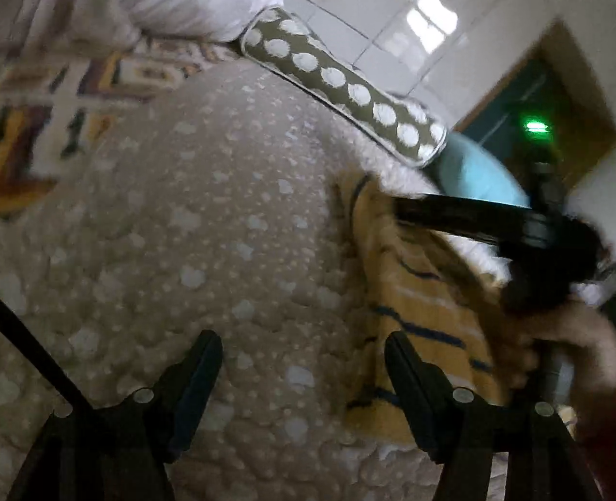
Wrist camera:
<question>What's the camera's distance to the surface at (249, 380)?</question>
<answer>The surface at (249, 380) appears at a camera distance of 11.3 centimeters.</answer>
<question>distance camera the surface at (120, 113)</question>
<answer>The range from the camera to the surface at (120, 113) is 16.6 centimeters.</answer>
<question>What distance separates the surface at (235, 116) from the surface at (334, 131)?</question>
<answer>The estimated distance from the surface at (334, 131) to the surface at (235, 116) is 18.6 centimeters.</answer>
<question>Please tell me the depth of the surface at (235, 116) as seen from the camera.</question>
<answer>The distance from the camera to the surface at (235, 116) comes out to 25.7 centimeters.</answer>
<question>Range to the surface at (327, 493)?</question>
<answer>The camera sees the surface at (327, 493) at a depth of 9.4 centimeters.</answer>
